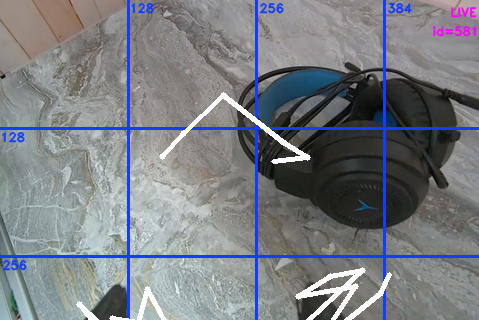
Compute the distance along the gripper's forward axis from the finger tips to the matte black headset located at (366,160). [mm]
127
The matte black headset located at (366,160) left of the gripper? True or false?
False.
